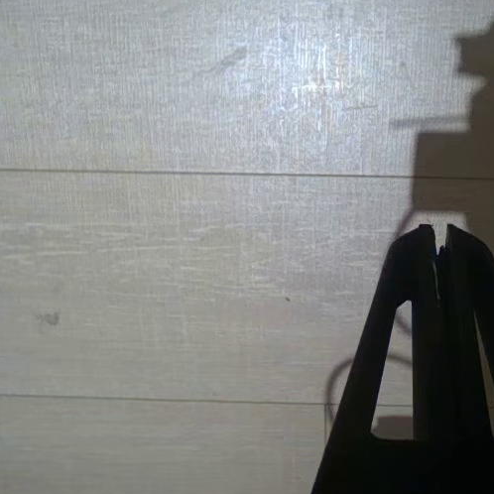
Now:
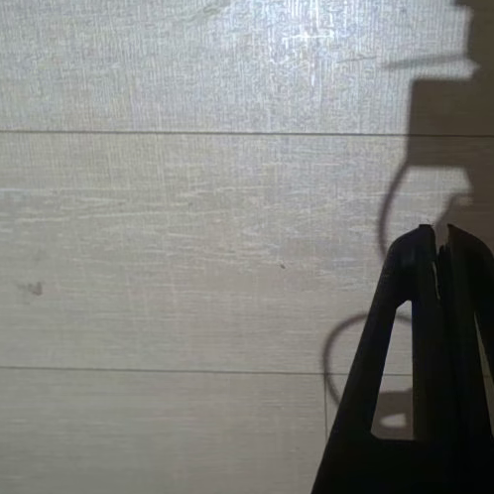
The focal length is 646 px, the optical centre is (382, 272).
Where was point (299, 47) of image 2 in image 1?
[307, 96]
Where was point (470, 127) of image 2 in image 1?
[464, 169]
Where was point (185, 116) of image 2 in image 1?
[201, 157]
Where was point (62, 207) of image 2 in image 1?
[83, 241]
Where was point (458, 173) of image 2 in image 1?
[453, 211]
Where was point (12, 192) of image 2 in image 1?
[36, 227]
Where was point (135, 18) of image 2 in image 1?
[159, 69]
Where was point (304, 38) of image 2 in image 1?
[312, 88]
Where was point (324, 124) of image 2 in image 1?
[329, 166]
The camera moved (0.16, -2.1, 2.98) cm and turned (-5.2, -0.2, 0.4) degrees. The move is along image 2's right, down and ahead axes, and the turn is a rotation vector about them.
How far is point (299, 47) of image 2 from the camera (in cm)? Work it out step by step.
Same point in image 1: (307, 96)
Lens distortion: small
Without the rotation = (307, 96) rotated by (5.2, 0.2, -0.4) degrees = (306, 32)
Shift in y = 32 - 47 = -15 px
Pixels from centre = 32 - 272 = -240 px
Depth = (focal length · move down - pixels from centre · move ahead) / shift = (646 · (-2.1) - (-240) · 2.98) / (-15) = (-1356.6 - (-715.2)) / (-15) = -641.4 / (-15) = 42.8 cm
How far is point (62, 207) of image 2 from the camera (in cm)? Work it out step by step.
Same point in image 1: (83, 241)
Lens distortion: small
Without the rotation = (83, 241) rotated by (5.2, 0.2, -0.4) degrees = (83, 184)
Shift in y = 184 - 207 = -23 px
Pixels from centre = 184 - 272 = -88 px
Depth = (focal length · move down - pixels from centre · move ahead) / shift = (646 · (-2.1) - (-88) · 2.98) / (-23) = (-1356.6 - (-262.24)) / (-23) = -1094.36 / (-23) = 47.6 cm
